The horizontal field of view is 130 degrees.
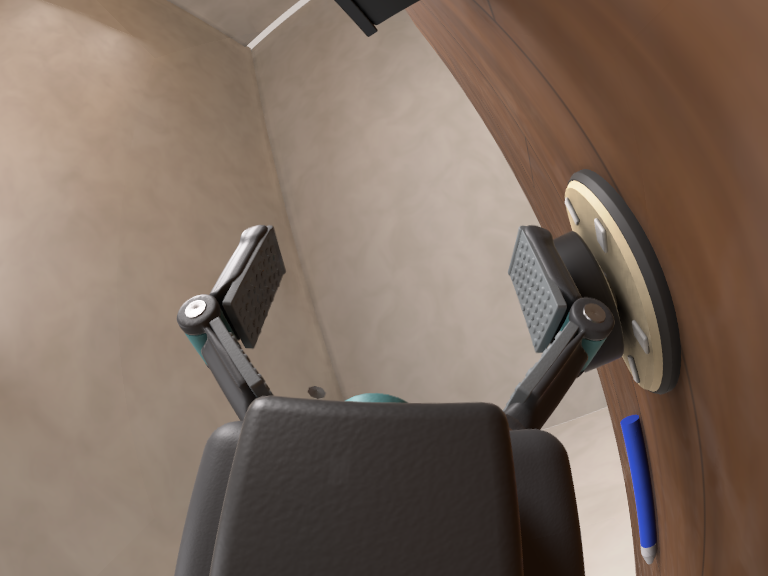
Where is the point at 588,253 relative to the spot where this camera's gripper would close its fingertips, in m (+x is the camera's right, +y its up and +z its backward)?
(0.079, -0.003, 0.014)

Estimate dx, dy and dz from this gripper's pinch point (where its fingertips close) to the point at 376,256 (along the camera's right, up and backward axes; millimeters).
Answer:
(-77, 289, -3149)

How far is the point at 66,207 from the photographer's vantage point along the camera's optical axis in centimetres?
153.5

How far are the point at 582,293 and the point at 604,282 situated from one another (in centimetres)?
1.0

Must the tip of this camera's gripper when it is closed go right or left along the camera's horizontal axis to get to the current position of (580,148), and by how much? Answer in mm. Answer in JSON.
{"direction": "right", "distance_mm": 77}

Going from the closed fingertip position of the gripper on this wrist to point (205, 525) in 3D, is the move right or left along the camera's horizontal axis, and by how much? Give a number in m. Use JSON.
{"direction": "left", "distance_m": 0.034}

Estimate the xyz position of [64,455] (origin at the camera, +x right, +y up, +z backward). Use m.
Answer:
(-1.700, -0.891, -1.070)

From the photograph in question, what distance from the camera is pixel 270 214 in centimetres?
357.9

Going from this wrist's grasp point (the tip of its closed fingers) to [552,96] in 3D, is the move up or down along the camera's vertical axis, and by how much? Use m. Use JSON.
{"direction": "up", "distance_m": 0.063}

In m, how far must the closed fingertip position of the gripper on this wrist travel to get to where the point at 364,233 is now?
3.271

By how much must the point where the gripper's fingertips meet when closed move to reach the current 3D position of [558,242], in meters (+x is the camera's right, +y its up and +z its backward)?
(0.073, 0.004, -0.002)

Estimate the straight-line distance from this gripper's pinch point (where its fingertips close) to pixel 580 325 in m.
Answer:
0.077

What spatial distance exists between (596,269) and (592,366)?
0.044 meters

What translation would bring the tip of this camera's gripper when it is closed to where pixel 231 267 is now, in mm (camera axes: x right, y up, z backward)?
(-58, -10, 25)

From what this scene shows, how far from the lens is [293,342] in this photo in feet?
10.248

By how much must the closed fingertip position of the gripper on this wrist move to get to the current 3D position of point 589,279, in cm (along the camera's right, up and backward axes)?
(7.6, -1.3, 1.8)

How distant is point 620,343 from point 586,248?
0.139 feet

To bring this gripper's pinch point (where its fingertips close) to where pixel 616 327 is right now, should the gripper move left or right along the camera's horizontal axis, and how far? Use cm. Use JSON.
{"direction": "right", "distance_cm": 8.8}

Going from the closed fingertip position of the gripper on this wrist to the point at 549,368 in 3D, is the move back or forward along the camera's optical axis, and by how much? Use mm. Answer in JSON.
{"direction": "back", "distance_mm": 58}

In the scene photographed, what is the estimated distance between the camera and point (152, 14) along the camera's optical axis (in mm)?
2645
